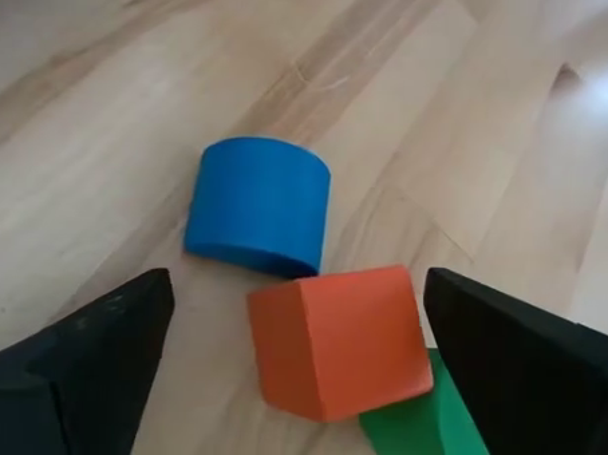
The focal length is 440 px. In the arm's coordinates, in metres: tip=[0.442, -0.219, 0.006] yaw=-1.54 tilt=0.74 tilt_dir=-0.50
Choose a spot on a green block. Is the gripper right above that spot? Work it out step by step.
Green block: at (425, 426)
Where the gripper would land: (291, 293)
Gap right in the picture ≈ 0.026 m
Gap up in the picture ≈ -0.031 m
Picture right, in the arm's axes = (cos(yaw), sin(yaw)) = (cos(-1.54), sin(-1.54)) = (0.031, -1.000)
Picture up, in the arm's axes = (-sin(yaw), cos(yaw)) = (1.000, 0.031)
Move = gap right × picture right + gap up × picture up = 0.026 × (0.031, -1.000) + (-0.031) × (1.000, 0.031) = (-0.030, -0.027) m
New position = tip + move = (0.442, -0.219) + (-0.030, -0.027) = (0.412, -0.246) m
Length of the move = √((-0.030)² + (-0.027)²) = 0.040 m
Lined up (within 0.02 m)? 0.040 ≥ 0.02, so no
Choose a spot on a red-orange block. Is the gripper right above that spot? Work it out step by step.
Red-orange block: at (335, 321)
Where the gripper would land: (291, 293)
Gap right in the picture ≈ 0.000 m
Gap up in the picture ≈ -0.007 m
Picture right, in the arm's axes = (cos(yaw), sin(yaw)) = (cos(-1.54), sin(-1.54)) = (0.031, -1.000)
Picture up, in the arm's axes = (-sin(yaw), cos(yaw)) = (1.000, 0.031)
Move = gap right × picture right + gap up × picture up = 0.000 × (0.031, -1.000) + (-0.007) × (1.000, 0.031) = (-0.007, 0.000) m
New position = tip + move = (0.442, -0.219) + (-0.007, 0.000) = (0.435, -0.219) m
Length of the move = √((-0.007)² + 0.000²) = 0.007 m
Lined up (within 0.02 m)? 0.007 < 0.02, so yes
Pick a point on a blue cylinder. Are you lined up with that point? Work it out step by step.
Blue cylinder: at (255, 229)
Where the gripper would land: (291, 293)
Gap right in the picture ≈ -0.015 m
Gap up in the picture ≈ 0.013 m
Picture right, in the arm's axes = (cos(yaw), sin(yaw)) = (cos(-1.54), sin(-1.54)) = (0.031, -1.000)
Picture up, in the arm's axes = (-sin(yaw), cos(yaw)) = (1.000, 0.031)
Move = gap right × picture right + gap up × picture up = -0.015 × (0.031, -1.000) + 0.013 × (1.000, 0.031) = (0.013, 0.015) m
New position = tip + move = (0.442, -0.219) + (0.013, 0.015) = (0.455, -0.204) m
Length of the move = √(0.013² + 0.015²) = 0.01985 m
Lined up (within 0.02 m)? 0.01985 < 0.02, so yes
